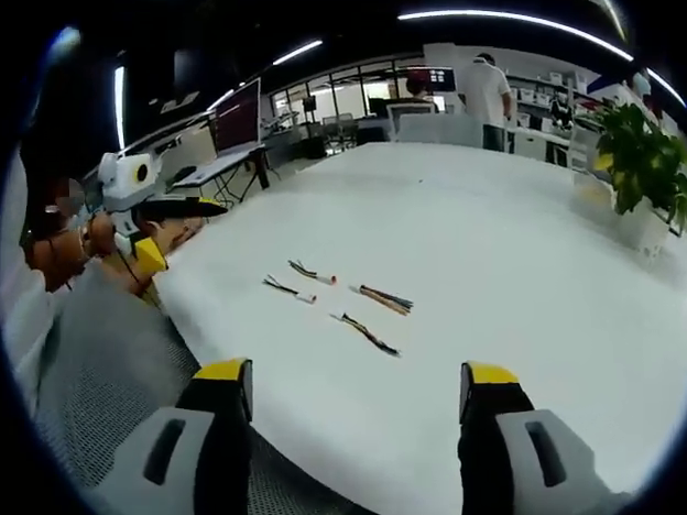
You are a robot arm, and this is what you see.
Question: Can you see whether pixel <244, 206> or pixel <196, 320> is farther from the camera?
Answer: pixel <244, 206>

Question: Can you see whether pixel <520, 373> or pixel <268, 95> is farther from the camera?
Answer: pixel <268, 95>

Question: Can you see whether pixel <513, 135> or pixel <293, 150> is farther from the camera?
Answer: pixel <293, 150>

Question: In this picture, how far from the camera is pixel <548, 227>, in m? Round it. Leave out the unit.
Answer: 0.31

Question: Determine the distance from pixel <520, 373> to pixel <548, 227>. Give it in m. Round it. Leave out the unit.
Answer: 0.33

